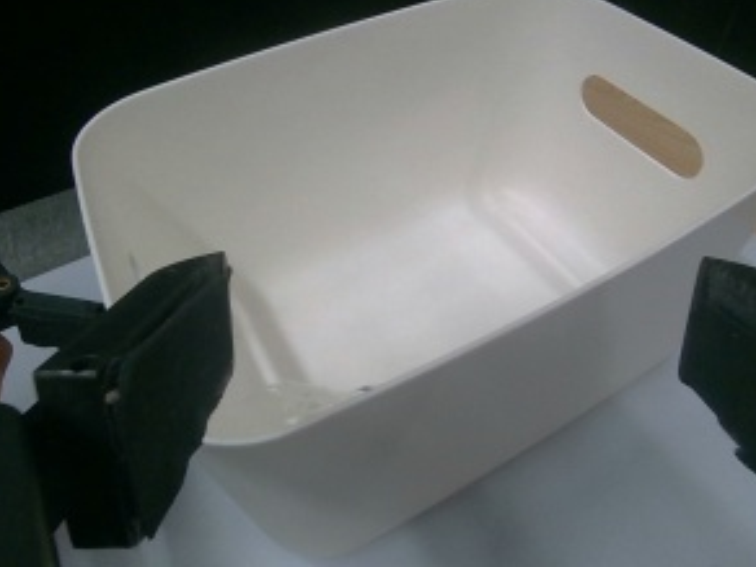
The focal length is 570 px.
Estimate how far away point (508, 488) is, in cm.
27.0
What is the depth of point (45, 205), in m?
1.235
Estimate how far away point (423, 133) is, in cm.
34.5
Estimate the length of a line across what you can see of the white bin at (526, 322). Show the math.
Real span ≈ 21.7 cm
Opposite edges: (348, 26), (579, 412)
Span in pixels = √((579 − 348)² + (412 − 26)²) = 450 px
